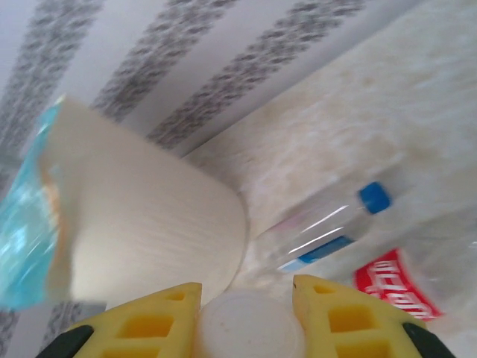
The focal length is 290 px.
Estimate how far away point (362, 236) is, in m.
0.33
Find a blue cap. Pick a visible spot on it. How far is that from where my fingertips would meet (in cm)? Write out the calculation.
Where the fingertips would meet: at (240, 293), depth ≈ 9.3 cm
Blue cap: at (373, 195), depth ≈ 29.6 cm
Forward = object depth − fingertip depth = 29.6 − 9.3 = 20.3 cm
Right of the fingertips ≈ 13.6 cm
Down from the fingertips ≈ -2.2 cm
Distance = √(forward² + right² + down²) = √(20.3² + 13.6² + (-2.2)²) = 24.5 cm
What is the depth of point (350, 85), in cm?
42.5
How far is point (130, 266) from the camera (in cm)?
34.1
